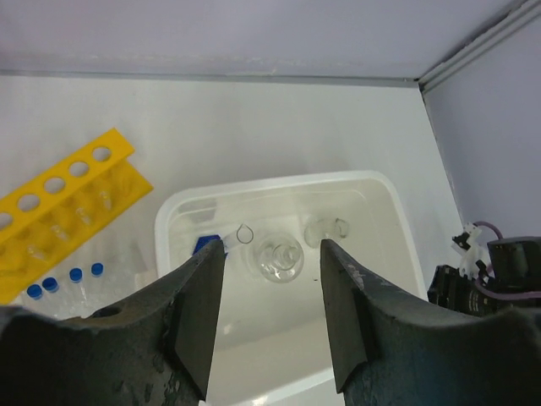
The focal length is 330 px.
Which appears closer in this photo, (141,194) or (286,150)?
(141,194)

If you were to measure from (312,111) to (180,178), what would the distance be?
0.303 meters

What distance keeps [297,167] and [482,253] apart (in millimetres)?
334

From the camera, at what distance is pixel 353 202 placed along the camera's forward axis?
1.687ft

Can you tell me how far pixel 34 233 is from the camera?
42.3 cm

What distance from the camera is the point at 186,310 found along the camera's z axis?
8.4cm

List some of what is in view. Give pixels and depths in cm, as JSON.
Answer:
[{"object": "yellow rack", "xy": [68, 182], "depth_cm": 38.5}, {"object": "flasks", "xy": [279, 258], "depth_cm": 49.2}, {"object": "blue-capped tubes", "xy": [76, 275], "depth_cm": 37.4}, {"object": "white tub", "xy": [279, 183], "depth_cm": 39.5}]

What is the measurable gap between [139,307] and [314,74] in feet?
2.289

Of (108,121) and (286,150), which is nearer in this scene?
(108,121)

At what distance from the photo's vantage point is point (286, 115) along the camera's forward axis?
0.640 metres

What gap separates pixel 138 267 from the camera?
0.474m

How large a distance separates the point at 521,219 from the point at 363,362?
81.3 centimetres

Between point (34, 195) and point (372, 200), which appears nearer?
point (34, 195)

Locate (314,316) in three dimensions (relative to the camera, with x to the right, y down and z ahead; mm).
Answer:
(65, 195, 560)

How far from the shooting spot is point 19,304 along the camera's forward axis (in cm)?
40.9

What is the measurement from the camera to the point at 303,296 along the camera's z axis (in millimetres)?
562

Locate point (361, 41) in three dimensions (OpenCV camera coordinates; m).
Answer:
(0.166, -0.312, 0.637)

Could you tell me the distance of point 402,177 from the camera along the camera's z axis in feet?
2.362
